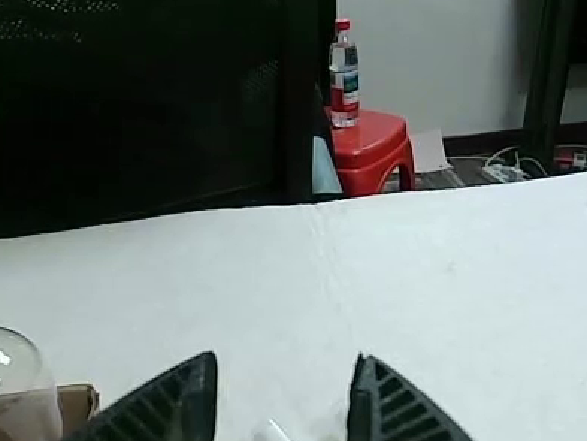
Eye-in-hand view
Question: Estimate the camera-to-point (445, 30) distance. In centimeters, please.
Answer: 166.9 cm

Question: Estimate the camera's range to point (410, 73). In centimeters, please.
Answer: 171.0 cm

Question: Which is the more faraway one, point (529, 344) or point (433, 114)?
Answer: point (433, 114)

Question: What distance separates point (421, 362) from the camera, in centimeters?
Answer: 32.6 cm

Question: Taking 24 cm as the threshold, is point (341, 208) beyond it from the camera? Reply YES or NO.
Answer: YES

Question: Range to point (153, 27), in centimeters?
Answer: 52.4 cm

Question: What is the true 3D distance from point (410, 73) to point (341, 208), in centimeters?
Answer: 131.5 cm

